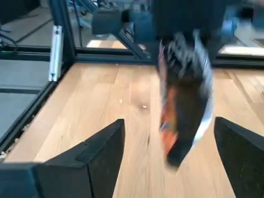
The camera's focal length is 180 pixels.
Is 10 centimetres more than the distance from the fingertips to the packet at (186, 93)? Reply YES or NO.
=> YES
